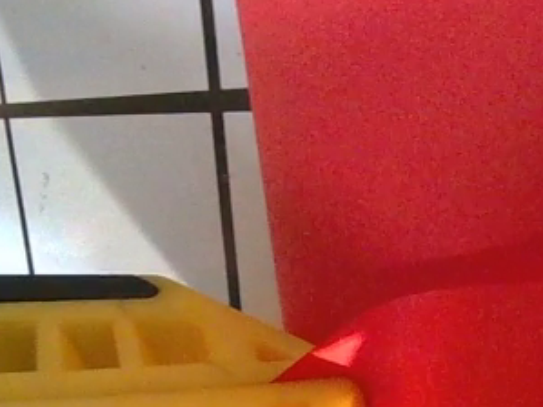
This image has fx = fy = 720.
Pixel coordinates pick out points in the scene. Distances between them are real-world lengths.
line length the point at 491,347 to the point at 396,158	3.0 cm
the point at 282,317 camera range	13.0 cm
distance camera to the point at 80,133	17.9 cm
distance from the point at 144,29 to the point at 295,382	8.0 cm
